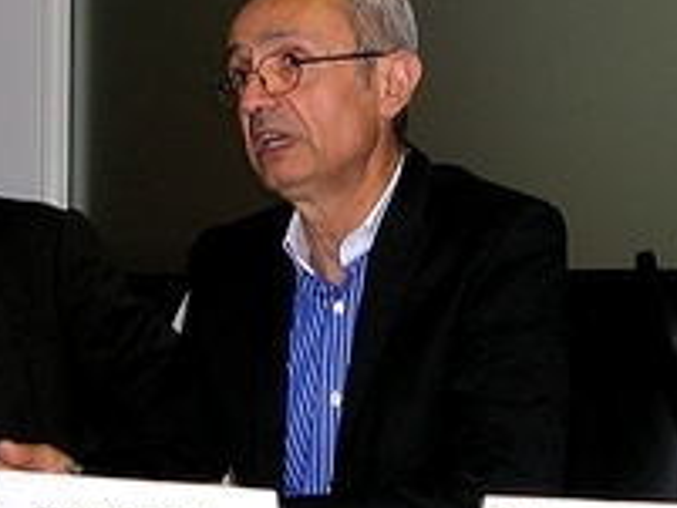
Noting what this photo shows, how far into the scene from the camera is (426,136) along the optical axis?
302cm

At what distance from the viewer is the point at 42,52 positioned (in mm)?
3400

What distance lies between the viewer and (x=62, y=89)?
3383 millimetres

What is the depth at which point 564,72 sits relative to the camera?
2.91 m

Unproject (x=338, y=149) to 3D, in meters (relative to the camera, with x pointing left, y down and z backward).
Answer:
(0.00, -0.12, -1.92)

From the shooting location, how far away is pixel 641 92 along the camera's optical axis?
9.35 feet

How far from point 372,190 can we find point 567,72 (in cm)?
102

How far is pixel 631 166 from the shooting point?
286cm

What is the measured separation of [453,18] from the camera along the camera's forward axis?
118 inches

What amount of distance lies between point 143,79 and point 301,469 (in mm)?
1577

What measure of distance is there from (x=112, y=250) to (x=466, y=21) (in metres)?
0.89

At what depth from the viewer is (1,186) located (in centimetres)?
345

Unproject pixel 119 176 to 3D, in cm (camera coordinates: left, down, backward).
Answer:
(45, -16, -337)

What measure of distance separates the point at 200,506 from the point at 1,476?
0.16 m

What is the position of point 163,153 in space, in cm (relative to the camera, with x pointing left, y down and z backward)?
(35, -20, -332)

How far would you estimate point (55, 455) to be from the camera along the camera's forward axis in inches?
64.4
